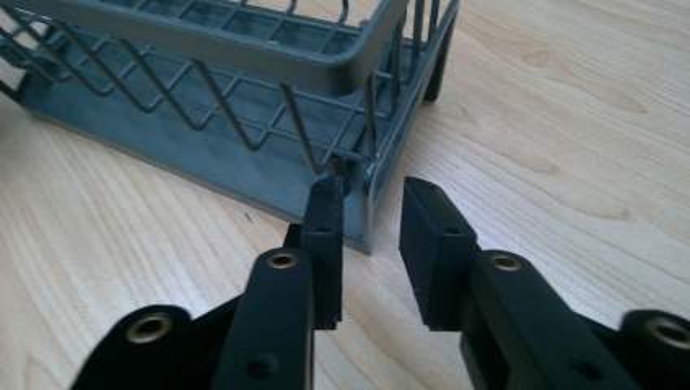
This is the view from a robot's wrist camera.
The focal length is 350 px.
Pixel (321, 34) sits 19.0 cm from the camera.
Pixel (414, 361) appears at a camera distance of 13.3 cm.
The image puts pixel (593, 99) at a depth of 18.1 cm.
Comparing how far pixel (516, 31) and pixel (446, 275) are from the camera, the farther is pixel (516, 31).
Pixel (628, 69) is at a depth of 18.8 cm.
